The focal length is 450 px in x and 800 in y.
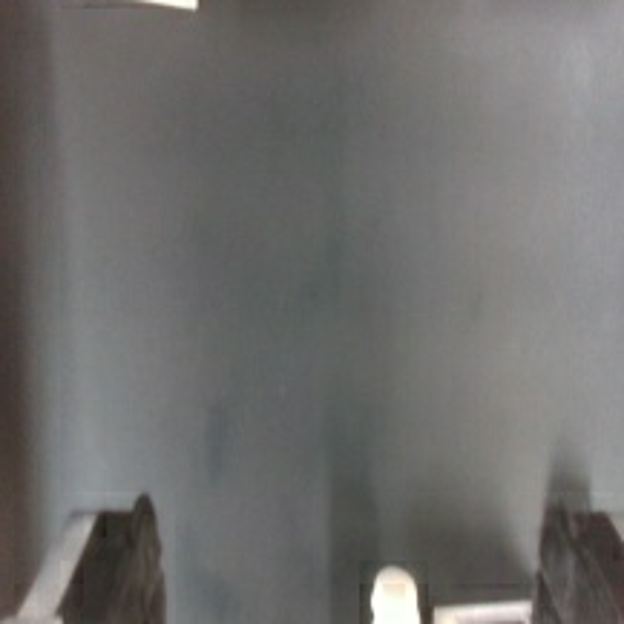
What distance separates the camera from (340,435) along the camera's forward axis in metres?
0.145

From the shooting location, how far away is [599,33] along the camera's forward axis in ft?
0.421

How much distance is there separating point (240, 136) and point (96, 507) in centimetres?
8.1

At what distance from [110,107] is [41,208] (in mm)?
27

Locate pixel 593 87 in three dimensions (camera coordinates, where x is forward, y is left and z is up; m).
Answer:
(0.131, -0.082, 0.037)

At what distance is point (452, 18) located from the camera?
126 millimetres

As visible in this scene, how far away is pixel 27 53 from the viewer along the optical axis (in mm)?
125

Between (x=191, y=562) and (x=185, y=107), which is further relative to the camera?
(x=191, y=562)

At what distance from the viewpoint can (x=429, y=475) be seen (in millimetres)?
148

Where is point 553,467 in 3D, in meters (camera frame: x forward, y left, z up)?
(0.149, -0.079, -0.029)

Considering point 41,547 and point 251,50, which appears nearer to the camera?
point 251,50

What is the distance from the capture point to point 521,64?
0.129 meters

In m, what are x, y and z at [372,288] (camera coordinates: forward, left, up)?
(0.138, -0.018, 0.004)

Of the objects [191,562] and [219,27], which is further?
[191,562]

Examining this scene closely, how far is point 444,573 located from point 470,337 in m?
0.047

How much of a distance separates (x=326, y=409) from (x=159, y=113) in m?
0.070

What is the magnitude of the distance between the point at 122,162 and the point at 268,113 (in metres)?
0.043

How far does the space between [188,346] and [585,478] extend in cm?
13.1

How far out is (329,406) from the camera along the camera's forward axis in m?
0.143

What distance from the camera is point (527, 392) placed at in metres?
0.144

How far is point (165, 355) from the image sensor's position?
139mm
